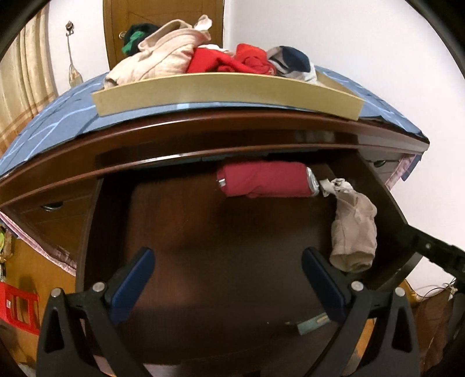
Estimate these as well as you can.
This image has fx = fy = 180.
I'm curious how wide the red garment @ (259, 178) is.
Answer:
roughly 5.3 cm
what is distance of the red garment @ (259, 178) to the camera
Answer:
roughly 25.4 cm
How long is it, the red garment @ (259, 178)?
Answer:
roughly 13.8 cm
